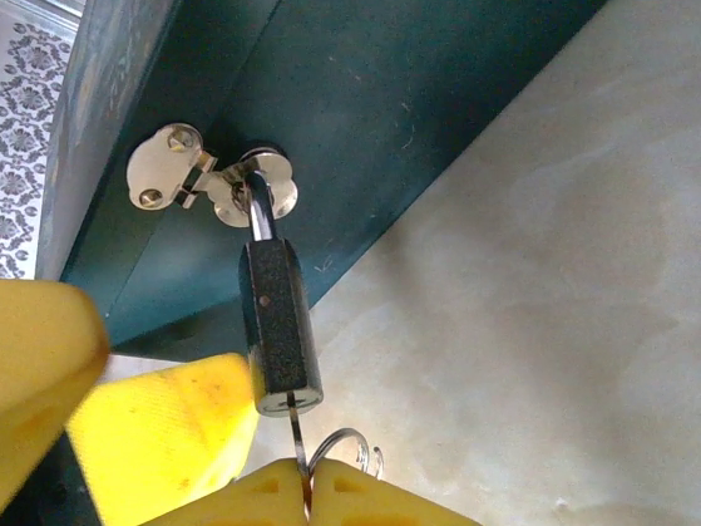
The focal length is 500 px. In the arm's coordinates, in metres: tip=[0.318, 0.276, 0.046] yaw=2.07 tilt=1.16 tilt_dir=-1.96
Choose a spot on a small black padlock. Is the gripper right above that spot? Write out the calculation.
Small black padlock: pixel (277, 325)
Going straight down, the gripper lands at: (304, 486)
Error right in the image ≈ 0.012 m (measured parallel to the ground, though from here the point appears left of the landing spot)
Error up in the image ≈ 0.026 m
Image right, in the arm's axes = (cos(yaw), sin(yaw)) = (cos(2.07), sin(2.07)) = (-0.479, 0.878)
Image up, in the arm's axes = (-sin(yaw), cos(yaw)) = (-0.878, -0.479)
Move = error right × image right + error up × image up = 0.012 × (-0.479, 0.878) + 0.026 × (-0.878, -0.479) = (-0.029, -0.002) m
Goal = tip + move = (0.318, 0.276) + (-0.029, -0.002) = (0.289, 0.274) m
Distance to move = √((-0.029)² + (-0.002)²) = 0.029 m
Lined up (within 0.02 m)? 0.029 ≥ 0.02, so no
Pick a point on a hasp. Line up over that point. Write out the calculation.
Hasp: pixel (207, 182)
Going straight down, the gripper lands at: (304, 486)
Error right in the image ≈ 0.000 m
Error up in the image ≈ 0.058 m
Image right, in the arm's axes = (cos(yaw), sin(yaw)) = (cos(2.07), sin(2.07)) = (-0.479, 0.878)
Image up, in the arm's axes = (-sin(yaw), cos(yaw)) = (-0.878, -0.479)
Move = error right × image right + error up × image up = 0.000 × (-0.479, 0.878) + 0.058 × (-0.878, -0.479) = (-0.051, -0.028) m
Goal = tip + move = (0.318, 0.276) + (-0.051, -0.028) = (0.267, 0.248) m
Distance to move = √((-0.051)² + (-0.028)²) = 0.058 m
Lined up before moving (within 0.02 m)? 0.058 ≥ 0.02, so no
